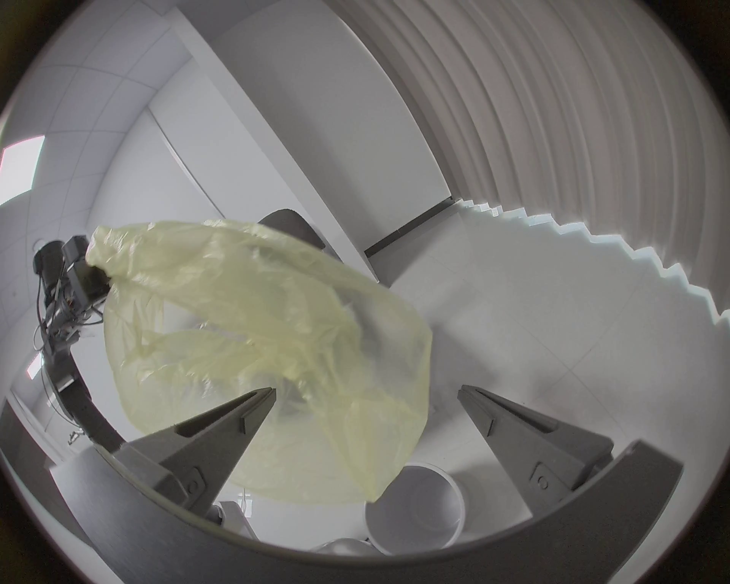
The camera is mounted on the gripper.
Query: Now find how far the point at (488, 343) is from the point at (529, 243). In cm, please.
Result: About 69.8 cm
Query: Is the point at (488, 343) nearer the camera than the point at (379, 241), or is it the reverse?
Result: The point at (488, 343)
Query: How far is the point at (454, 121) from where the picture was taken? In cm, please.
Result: About 106.6 cm
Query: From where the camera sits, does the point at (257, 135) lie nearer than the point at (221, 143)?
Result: Yep
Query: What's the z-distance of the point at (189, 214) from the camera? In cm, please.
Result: About 148.2 cm
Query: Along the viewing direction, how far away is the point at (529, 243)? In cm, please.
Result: About 91.1 cm
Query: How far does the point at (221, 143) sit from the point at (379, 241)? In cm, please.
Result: About 177.5 cm
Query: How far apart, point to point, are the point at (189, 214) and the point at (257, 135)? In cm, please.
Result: About 135.3 cm
